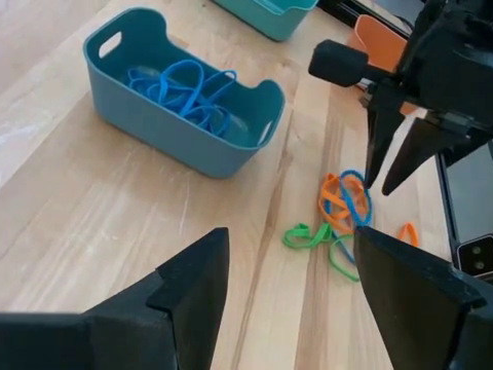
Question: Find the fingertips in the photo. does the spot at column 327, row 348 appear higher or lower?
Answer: lower

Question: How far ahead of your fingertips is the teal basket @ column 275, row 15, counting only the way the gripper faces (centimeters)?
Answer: 38.4 centimeters

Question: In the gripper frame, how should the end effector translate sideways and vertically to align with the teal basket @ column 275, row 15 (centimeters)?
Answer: right 0.9 centimeters, then up 11.9 centimeters

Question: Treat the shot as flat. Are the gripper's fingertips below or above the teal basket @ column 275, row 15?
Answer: below

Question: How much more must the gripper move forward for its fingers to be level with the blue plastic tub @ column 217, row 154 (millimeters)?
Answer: 158 millimeters

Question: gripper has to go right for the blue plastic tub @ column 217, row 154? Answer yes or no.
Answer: no

